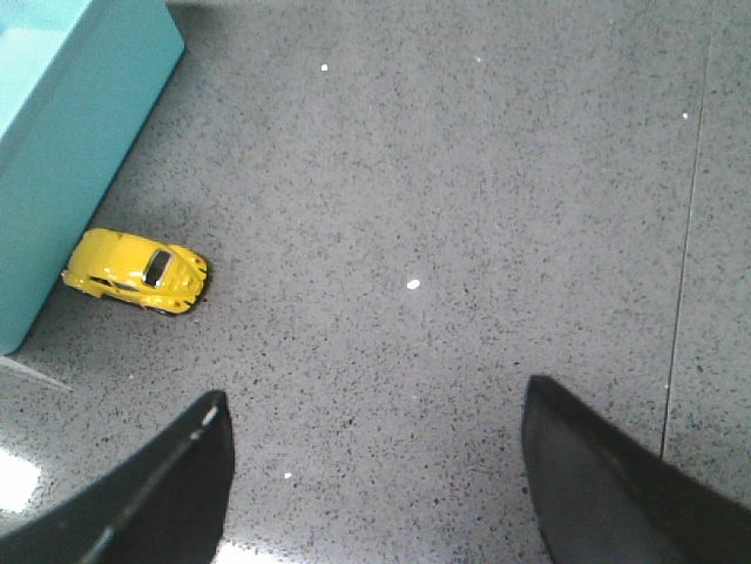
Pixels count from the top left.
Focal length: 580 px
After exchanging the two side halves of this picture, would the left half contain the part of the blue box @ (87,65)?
no
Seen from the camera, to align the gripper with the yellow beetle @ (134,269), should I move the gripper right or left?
left
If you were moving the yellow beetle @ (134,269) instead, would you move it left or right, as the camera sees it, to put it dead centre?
right
